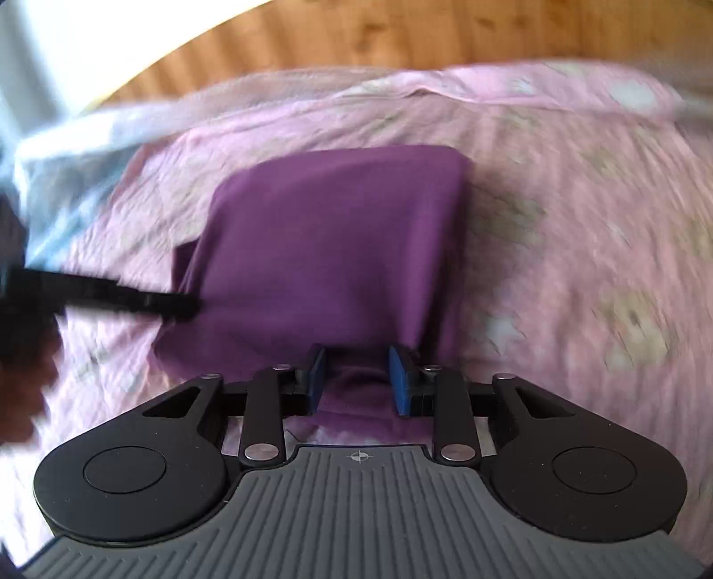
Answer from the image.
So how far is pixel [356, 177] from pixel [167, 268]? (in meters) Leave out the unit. 0.236
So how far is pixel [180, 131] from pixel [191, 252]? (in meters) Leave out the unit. 0.493
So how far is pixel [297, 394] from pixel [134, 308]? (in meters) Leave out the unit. 0.134
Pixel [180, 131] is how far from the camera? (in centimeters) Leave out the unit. 57.5
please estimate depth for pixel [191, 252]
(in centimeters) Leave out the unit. 25.2
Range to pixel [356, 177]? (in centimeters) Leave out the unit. 22.3
